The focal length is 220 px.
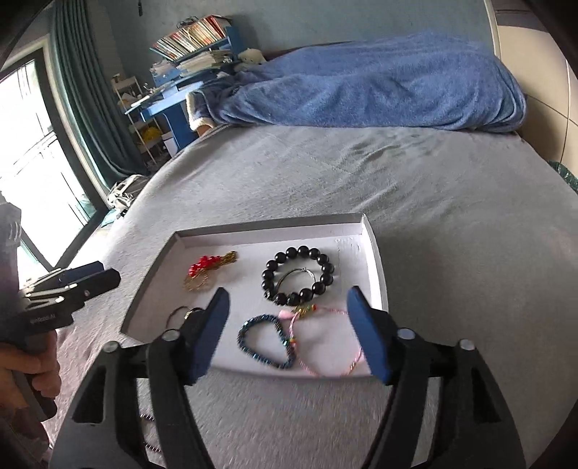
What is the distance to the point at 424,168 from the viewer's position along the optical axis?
373 mm

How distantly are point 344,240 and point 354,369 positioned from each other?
0.526ft

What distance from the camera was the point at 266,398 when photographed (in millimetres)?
163

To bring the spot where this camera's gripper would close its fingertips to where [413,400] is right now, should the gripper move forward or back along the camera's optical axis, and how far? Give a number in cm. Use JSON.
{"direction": "back", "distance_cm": 8.8}

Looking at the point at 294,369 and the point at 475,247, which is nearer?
the point at 294,369

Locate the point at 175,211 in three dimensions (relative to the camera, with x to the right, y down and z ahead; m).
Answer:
(-0.247, -0.055, 0.449)

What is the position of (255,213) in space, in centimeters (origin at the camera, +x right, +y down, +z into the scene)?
(-5.2, -4.0, 37.7)

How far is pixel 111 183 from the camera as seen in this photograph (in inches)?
55.27

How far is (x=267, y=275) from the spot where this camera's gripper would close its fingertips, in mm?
130

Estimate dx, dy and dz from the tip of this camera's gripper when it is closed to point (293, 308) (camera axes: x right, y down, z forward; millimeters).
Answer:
(7, 40, 98)

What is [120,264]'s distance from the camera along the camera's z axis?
0.35 meters

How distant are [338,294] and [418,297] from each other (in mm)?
90

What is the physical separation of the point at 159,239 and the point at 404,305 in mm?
421

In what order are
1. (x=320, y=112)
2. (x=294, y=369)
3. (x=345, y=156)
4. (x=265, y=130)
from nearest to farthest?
1. (x=294, y=369)
2. (x=345, y=156)
3. (x=320, y=112)
4. (x=265, y=130)

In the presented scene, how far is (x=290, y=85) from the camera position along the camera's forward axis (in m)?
0.72

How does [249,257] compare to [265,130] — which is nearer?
[249,257]

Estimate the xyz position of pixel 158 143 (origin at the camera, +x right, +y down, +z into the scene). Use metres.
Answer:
(-1.224, -0.895, 1.732)

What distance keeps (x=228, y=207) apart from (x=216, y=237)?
0.343 ft

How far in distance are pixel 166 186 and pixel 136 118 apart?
1.70 metres

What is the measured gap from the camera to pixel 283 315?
0.725 ft

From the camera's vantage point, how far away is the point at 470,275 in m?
0.20

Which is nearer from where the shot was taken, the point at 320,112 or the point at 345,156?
the point at 345,156

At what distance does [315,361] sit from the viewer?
0.593ft

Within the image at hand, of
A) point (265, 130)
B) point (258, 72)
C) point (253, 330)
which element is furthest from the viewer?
point (258, 72)

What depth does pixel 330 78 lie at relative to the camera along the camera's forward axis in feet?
2.14

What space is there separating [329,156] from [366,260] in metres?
0.31

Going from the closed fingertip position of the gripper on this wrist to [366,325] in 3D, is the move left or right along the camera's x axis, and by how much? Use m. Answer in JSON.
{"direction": "right", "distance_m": 0.033}
